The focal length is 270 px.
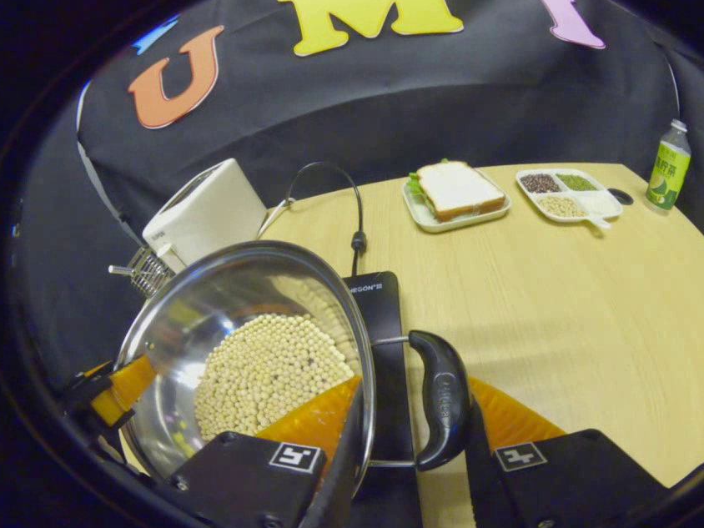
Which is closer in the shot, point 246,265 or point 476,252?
point 246,265

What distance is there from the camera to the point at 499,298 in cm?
25.3

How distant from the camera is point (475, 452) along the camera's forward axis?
0.210 ft

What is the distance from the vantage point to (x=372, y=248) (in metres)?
0.370

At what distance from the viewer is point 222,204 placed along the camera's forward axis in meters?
0.389

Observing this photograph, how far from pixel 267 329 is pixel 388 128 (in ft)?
1.676

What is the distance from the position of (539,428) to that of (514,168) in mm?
512

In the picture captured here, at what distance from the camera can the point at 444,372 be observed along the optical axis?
0.101 m

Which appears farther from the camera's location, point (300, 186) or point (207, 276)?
point (300, 186)

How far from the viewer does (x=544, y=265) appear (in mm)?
258

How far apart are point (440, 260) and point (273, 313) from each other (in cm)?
20.7

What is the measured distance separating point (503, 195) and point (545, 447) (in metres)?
0.359

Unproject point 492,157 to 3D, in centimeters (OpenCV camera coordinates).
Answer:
(31.9, -29.8, 52.6)

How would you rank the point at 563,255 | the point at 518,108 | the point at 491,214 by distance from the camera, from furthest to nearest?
the point at 518,108, the point at 491,214, the point at 563,255

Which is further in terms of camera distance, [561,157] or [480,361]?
[561,157]

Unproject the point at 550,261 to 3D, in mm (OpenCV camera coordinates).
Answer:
(238, -7, 259)

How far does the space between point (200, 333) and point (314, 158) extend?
47.5 centimetres

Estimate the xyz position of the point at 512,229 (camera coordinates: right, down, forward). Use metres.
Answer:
(0.217, -0.057, 0.316)

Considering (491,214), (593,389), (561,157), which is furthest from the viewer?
(561,157)

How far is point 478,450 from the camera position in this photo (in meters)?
0.064

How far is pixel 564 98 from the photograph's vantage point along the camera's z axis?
1.174ft

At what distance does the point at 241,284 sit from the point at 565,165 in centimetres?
61.3

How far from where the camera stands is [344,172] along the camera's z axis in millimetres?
576
